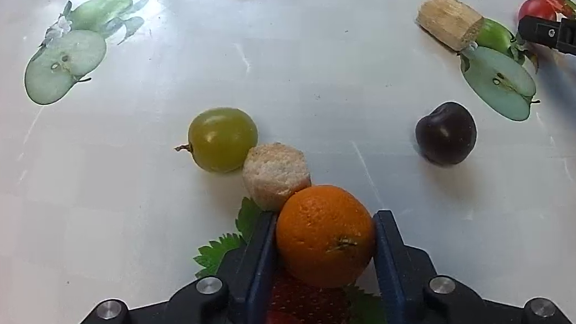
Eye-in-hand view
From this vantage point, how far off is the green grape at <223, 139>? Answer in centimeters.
12.3 cm
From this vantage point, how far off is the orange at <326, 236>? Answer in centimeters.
10.2 cm
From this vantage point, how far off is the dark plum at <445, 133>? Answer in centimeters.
13.9 cm
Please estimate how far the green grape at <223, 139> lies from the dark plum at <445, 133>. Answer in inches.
3.6 in
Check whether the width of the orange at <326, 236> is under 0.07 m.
yes
